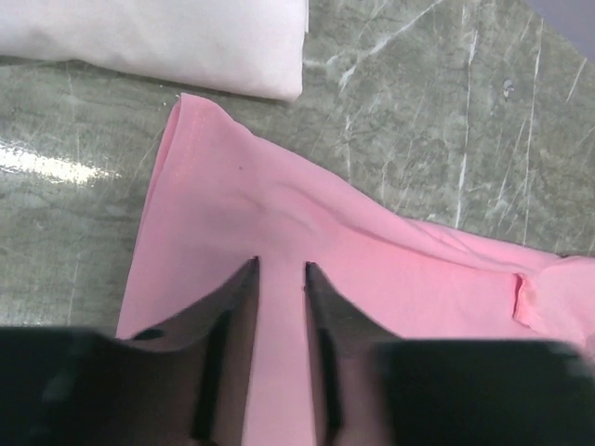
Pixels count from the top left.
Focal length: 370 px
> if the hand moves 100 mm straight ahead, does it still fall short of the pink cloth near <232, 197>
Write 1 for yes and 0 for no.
0
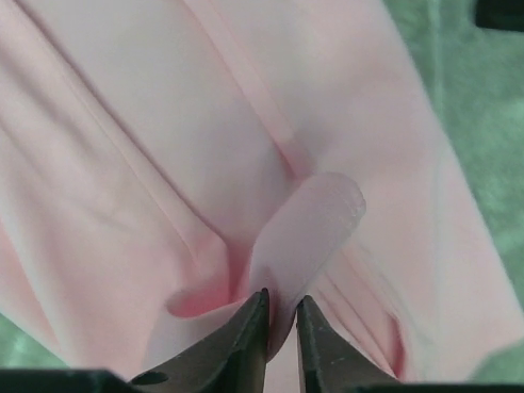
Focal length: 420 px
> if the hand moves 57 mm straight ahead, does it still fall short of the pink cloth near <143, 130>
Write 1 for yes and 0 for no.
1
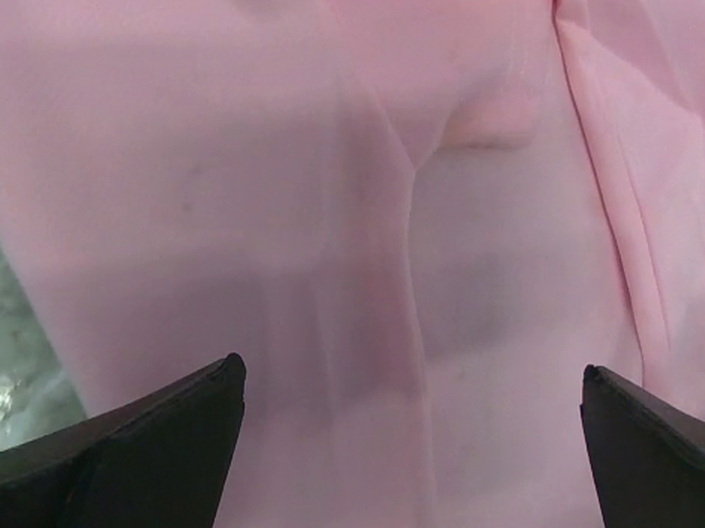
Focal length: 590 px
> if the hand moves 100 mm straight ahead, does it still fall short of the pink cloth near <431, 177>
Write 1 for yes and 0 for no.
0
